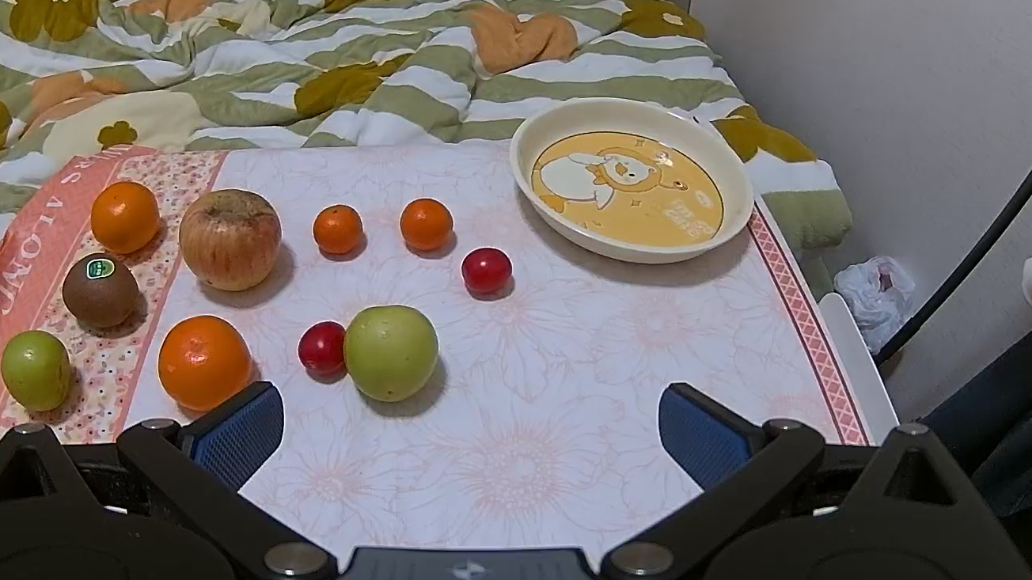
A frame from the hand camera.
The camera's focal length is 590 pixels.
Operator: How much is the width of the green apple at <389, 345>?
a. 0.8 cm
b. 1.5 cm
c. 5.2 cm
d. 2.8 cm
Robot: c
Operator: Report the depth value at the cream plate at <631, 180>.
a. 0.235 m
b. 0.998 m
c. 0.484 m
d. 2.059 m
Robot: c
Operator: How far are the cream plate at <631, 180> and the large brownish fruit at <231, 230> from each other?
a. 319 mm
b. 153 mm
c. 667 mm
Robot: a
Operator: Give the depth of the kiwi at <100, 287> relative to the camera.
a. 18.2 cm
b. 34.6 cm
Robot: b
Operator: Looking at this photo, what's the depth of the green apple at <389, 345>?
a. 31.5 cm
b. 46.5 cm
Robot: a
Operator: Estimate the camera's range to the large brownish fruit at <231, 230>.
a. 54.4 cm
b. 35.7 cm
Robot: b
